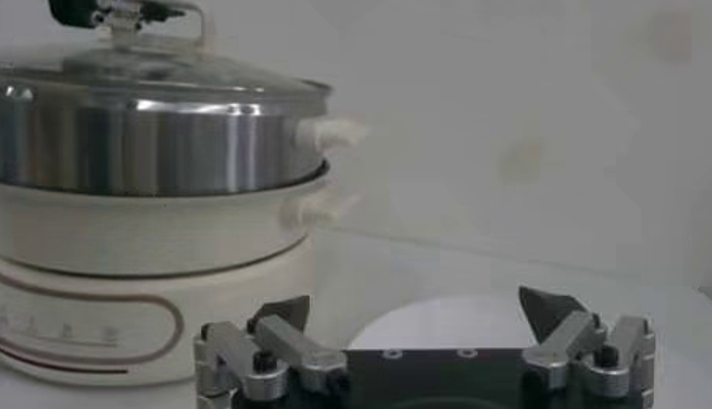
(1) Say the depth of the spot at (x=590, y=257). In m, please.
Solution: Approx. 0.685 m
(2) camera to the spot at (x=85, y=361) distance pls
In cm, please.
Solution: Approx. 37.5 cm
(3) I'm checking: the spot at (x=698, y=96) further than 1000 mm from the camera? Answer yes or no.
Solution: No
